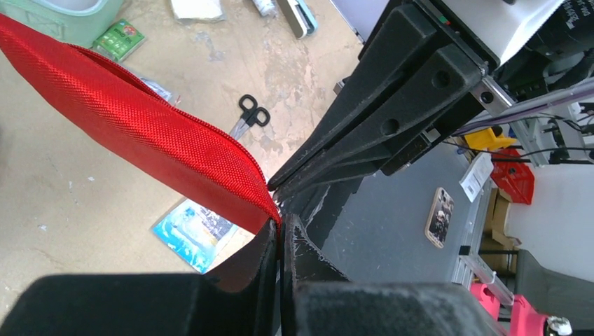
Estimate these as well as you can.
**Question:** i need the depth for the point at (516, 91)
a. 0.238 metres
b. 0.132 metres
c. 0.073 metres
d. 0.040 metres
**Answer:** a

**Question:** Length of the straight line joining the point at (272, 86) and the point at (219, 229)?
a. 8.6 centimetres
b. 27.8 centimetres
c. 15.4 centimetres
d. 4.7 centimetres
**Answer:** b

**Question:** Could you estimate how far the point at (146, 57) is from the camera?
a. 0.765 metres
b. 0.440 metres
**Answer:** b

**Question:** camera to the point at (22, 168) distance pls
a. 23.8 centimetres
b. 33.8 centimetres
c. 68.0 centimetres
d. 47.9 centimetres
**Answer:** b

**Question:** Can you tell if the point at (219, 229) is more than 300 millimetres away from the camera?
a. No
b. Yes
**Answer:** b

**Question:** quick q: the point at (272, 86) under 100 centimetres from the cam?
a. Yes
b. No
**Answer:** a

